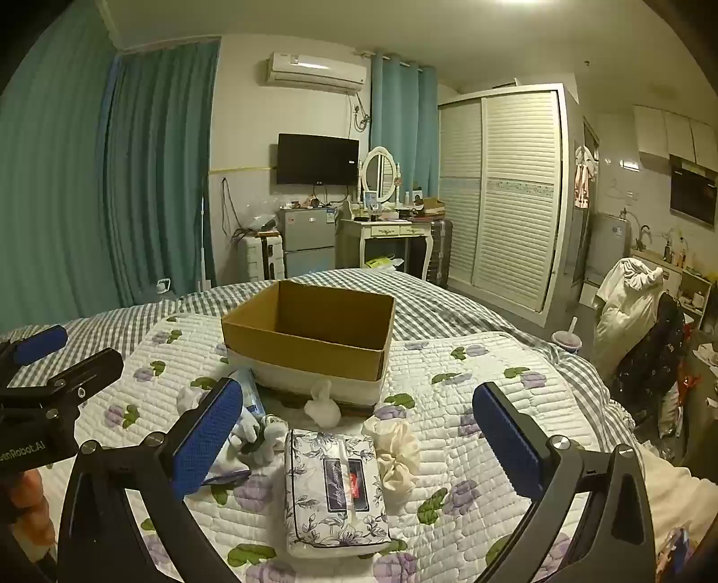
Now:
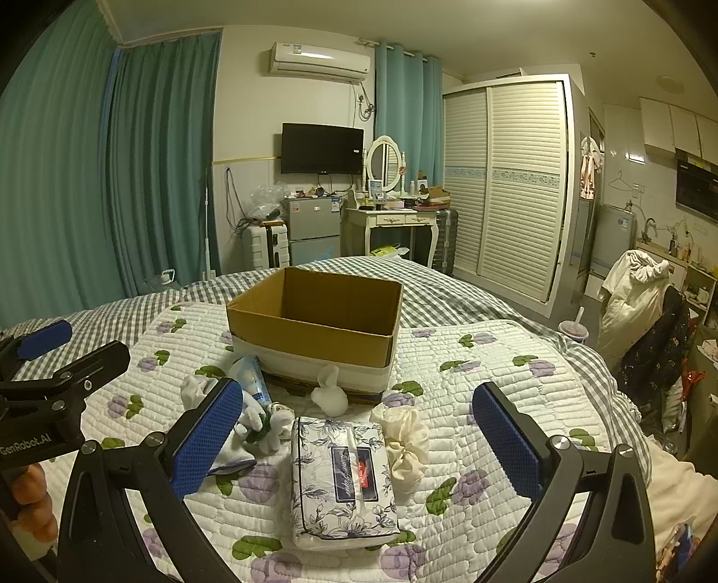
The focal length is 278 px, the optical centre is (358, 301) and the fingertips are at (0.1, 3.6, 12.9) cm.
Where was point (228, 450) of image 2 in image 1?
[223, 460]
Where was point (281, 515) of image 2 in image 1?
[275, 523]
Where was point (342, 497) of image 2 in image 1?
[334, 507]
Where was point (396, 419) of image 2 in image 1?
[388, 432]
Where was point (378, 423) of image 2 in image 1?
[369, 435]
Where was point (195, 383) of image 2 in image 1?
[191, 395]
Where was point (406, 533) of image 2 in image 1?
[398, 542]
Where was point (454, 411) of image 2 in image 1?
[445, 423]
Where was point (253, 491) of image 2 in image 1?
[248, 500]
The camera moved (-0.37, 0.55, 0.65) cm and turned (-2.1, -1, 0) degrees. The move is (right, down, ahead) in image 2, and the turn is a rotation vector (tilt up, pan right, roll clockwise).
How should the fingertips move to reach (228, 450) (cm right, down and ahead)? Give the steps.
Match in image 1: (223, 460)
Lens distortion: too large to triangulate
Estimated depth ≈ 22.2 cm
Right of the camera ≈ -12.8 cm
Down from the camera ≈ 14.7 cm
From the fingertips = (right, down, depth) - fingertips = (-12.8, 14.7, 22.2) - (0.1, 3.6, 12.9) = (-12.9, 11.1, 9.3) cm
Between the fingers? no
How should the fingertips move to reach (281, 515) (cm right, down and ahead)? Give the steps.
Match in image 1: (275, 523)
Lens distortion: too large to triangulate
Estimated depth ≈ 19.2 cm
Right of the camera ≈ -7.2 cm
Down from the camera ≈ 19.8 cm
From the fingertips = (right, down, depth) - fingertips = (-7.2, 19.8, 19.2) - (0.1, 3.6, 12.9) = (-7.3, 16.2, 6.3) cm
Between the fingers? no
